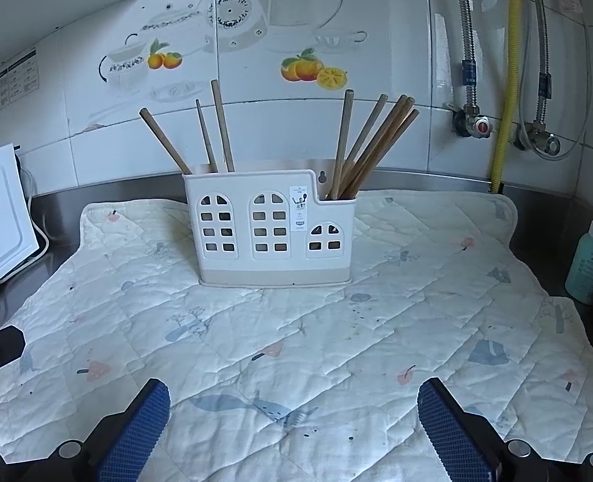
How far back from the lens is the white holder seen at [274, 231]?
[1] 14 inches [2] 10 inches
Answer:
[1] 14 inches
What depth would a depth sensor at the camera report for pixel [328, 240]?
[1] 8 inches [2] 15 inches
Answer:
[2] 15 inches
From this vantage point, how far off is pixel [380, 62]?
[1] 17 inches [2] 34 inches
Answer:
[1] 17 inches
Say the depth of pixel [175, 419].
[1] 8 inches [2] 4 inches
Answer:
[1] 8 inches
